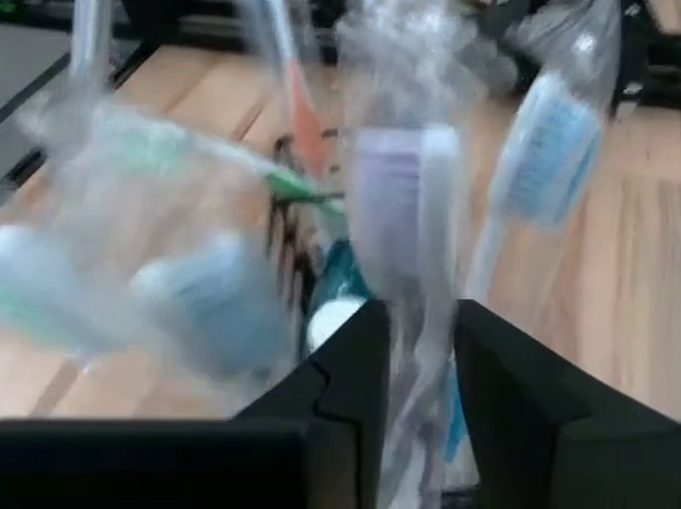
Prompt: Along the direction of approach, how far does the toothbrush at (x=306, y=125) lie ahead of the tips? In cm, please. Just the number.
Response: 12.2

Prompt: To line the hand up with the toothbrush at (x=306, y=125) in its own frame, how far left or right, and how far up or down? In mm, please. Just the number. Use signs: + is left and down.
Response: 40, -23

